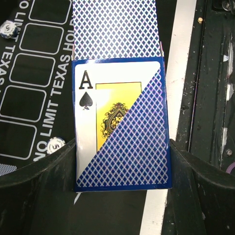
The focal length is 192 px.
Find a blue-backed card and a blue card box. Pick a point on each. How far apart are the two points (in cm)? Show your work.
Blue-backed card: pixel (116, 30), depth: about 14.3 cm
Blue card box: pixel (122, 122), depth: about 12.7 cm
Offset across the image: about 6.9 cm
Depth offset = 14.3 - 12.7 = 1.6 cm
Straight-line distance = sqrt(offset across the image^2 + depth offset^2) = sqrt(6.9^2 + 1.6^2) = 7.1 cm
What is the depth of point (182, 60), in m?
0.423
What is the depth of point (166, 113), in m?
0.129
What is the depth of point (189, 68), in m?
0.420
